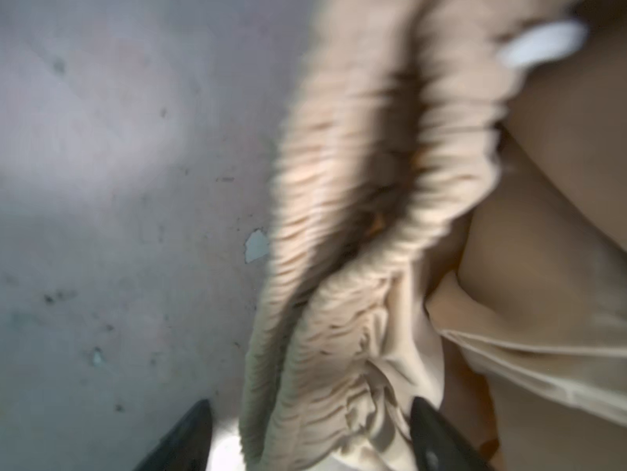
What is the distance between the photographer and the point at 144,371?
8.3 centimetres

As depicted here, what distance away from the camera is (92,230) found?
3.01 inches

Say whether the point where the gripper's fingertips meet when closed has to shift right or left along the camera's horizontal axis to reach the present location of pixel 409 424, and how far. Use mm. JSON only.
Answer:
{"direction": "right", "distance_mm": 35}

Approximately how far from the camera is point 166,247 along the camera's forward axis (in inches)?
3.42

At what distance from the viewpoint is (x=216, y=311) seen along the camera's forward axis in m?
0.10

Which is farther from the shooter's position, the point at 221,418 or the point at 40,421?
the point at 221,418

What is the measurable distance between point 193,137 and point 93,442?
3.73 inches

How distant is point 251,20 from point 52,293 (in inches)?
4.14

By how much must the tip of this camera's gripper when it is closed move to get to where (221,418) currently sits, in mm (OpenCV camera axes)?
(-33, 7, 4)

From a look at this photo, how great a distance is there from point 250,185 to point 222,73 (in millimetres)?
37

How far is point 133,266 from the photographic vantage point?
0.08m

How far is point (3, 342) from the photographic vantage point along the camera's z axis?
6.7 cm

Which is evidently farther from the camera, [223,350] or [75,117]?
[223,350]

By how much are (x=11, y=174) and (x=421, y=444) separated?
134mm

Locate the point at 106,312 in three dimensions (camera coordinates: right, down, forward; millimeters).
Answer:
(-63, 22, 78)

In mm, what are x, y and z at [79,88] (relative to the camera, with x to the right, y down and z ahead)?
(-64, -38, 75)

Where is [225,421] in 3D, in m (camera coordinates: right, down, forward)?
(-0.033, 0.066, 0.095)

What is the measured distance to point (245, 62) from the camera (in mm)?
100

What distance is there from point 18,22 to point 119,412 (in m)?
0.10

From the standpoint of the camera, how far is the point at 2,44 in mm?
67

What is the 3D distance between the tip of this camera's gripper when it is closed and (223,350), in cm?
3.7

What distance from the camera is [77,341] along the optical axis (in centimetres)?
7.5
